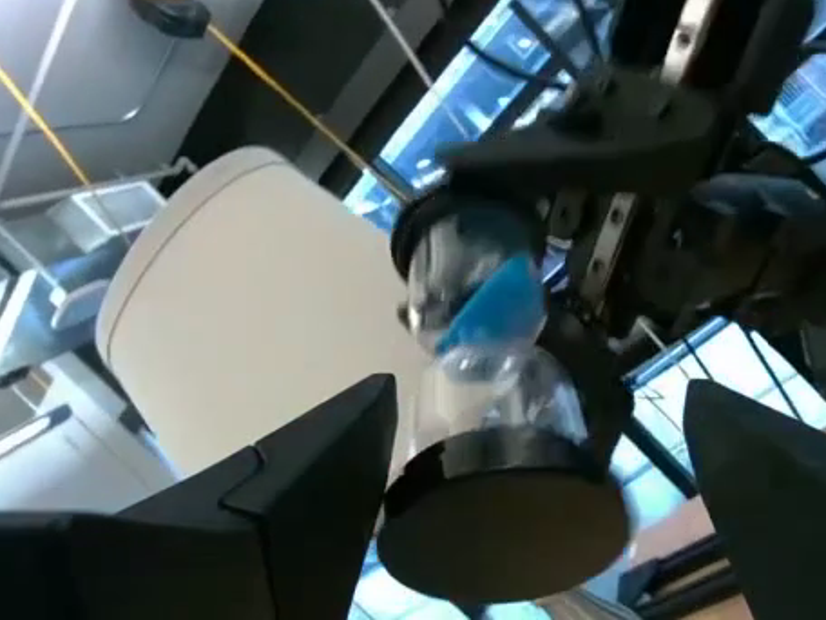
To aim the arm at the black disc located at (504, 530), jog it 0.7 cm left and 1.2 cm down.
